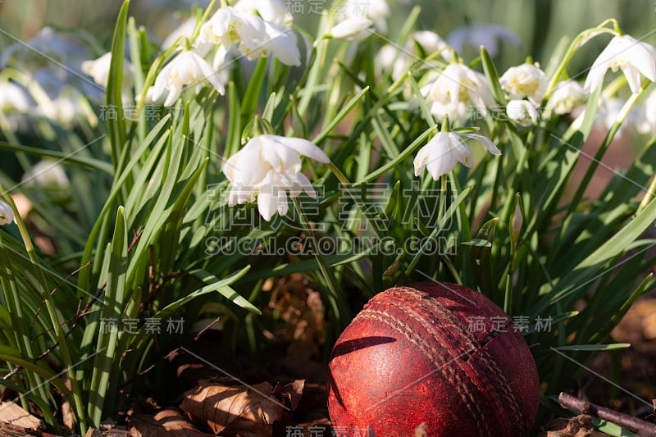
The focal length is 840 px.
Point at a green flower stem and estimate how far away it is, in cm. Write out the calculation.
Location: (326, 273)
Opposite edges: (293, 198), (348, 322)
Size in pixels = √((348 - 293)² + (322 - 198)²) = 136 px
Physical size ≈ 5.5 cm
Distance = focal length · physical size / size in pixels = 840 · 5.5 / 136 = 34.0 cm
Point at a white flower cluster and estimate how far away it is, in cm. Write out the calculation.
Location: (271, 172)
Opposite edges: (230, 190), (321, 150)
Size in pixels = √((321 - 230)² + (190 - 150)²) = 99 px
Physical size ≈ 3.2 cm
Distance = focal length · physical size / size in pixels = 840 · 3.2 / 99 = 27.2 cm
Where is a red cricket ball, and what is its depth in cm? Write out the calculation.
Location: (431, 367)
Opposite edges: (330, 364), (536, 369)
Size in pixels = √((536 - 330)² + (369 - 364)²) = 206 px
Physical size ≈ 7.2 cm
Distance = focal length · physical size / size in pixels = 840 · 7.2 / 206 = 29.4 cm
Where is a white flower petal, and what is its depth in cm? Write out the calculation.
Location: (302, 147)
Opposite edges: (262, 135), (330, 159)
Size in pixels = √((330 - 262)² + (159 - 135)²) = 72 px
Physical size ≈ 2.3 cm
Distance = focal length · physical size / size in pixels = 840 · 2.3 / 72 = 26.8 cm
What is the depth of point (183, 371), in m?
0.362
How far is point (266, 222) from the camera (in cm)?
35.2
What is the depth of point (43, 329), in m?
0.329
